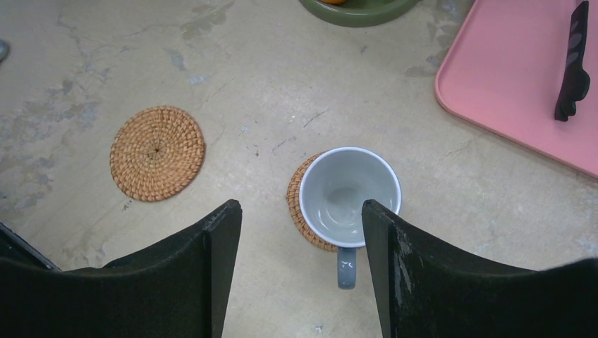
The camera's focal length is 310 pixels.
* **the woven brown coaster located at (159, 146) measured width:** 10.6 cm.
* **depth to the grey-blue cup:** 25.2 cm.
